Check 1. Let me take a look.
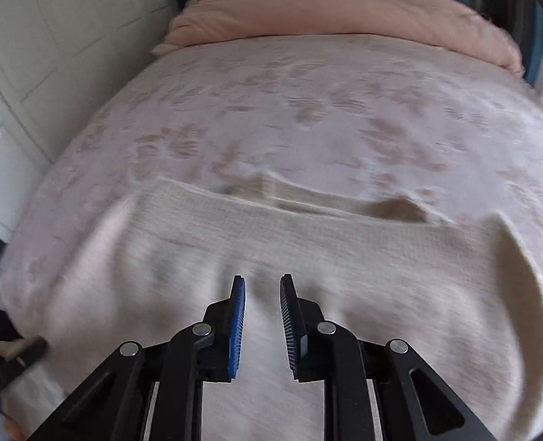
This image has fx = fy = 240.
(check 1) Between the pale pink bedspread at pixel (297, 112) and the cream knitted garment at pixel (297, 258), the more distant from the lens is the pale pink bedspread.
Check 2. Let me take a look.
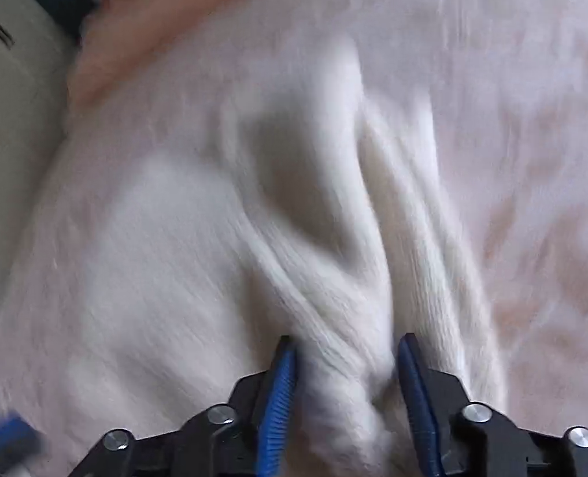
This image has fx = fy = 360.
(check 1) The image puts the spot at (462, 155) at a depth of 251 millimetres.
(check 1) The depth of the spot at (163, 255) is 196 millimetres.
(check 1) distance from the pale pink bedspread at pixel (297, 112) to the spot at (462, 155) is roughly 256 millimetres
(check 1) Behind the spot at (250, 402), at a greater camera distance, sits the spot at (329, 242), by 55 millimetres.
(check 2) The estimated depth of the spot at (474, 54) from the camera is 248 millimetres.
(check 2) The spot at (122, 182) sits 476 millimetres from the camera.
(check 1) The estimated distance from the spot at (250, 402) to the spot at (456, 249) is 201 millimetres.
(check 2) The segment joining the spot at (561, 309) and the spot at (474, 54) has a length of 226 millimetres.
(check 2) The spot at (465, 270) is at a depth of 144 millimetres.
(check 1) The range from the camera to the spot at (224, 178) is 277 millimetres.
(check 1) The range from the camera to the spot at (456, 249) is 157 millimetres.
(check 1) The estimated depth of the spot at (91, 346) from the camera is 163 millimetres.
